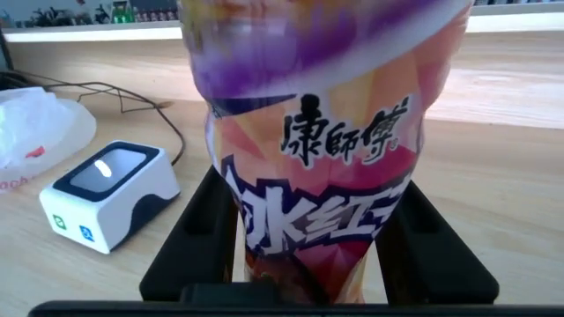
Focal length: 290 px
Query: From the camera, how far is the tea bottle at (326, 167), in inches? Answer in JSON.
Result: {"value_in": 2.6}
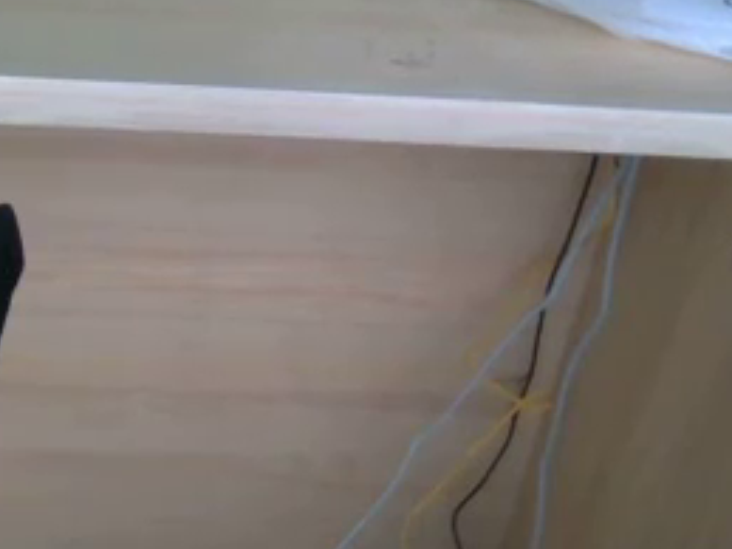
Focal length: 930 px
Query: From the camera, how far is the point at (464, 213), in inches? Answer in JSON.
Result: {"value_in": 36.5}
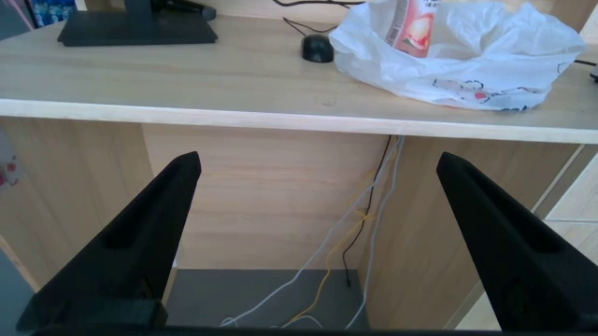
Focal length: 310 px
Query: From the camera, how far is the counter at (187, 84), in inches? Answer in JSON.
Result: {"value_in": 14.2}
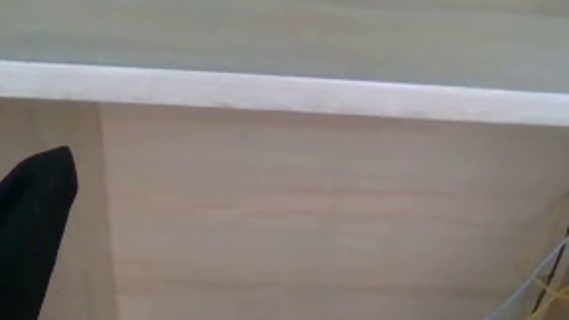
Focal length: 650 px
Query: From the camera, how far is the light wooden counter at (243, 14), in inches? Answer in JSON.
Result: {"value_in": 14.2}
